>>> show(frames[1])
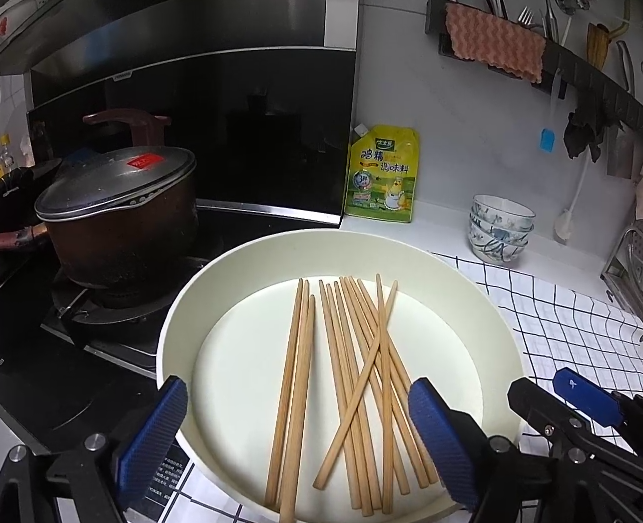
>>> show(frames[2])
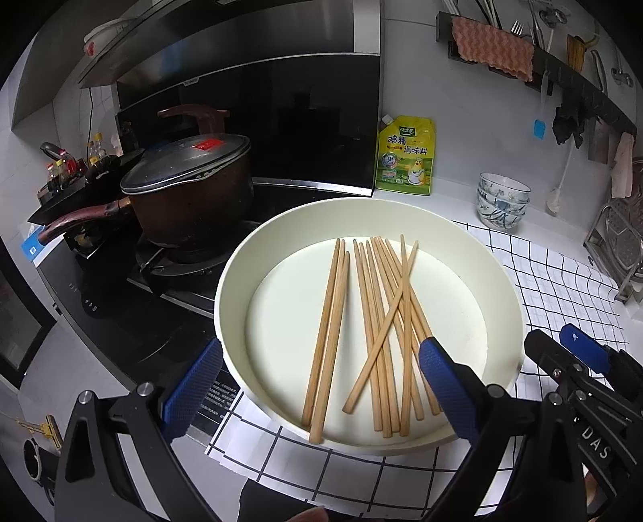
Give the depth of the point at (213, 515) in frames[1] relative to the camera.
14.9 cm or so.
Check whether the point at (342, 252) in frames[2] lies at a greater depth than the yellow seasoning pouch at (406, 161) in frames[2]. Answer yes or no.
no
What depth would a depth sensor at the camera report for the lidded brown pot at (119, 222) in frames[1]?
It's about 22.8 cm away.
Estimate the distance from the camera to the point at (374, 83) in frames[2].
Its depth is about 34.8 cm.
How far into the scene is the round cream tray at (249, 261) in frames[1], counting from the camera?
Roughly 30.7 cm.
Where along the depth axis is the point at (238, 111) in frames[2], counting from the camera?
Close to 45.5 cm.
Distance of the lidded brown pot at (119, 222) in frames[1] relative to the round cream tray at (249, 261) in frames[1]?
Close to 13.7 cm.
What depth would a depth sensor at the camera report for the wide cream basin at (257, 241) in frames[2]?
Estimated at 26.5 cm.
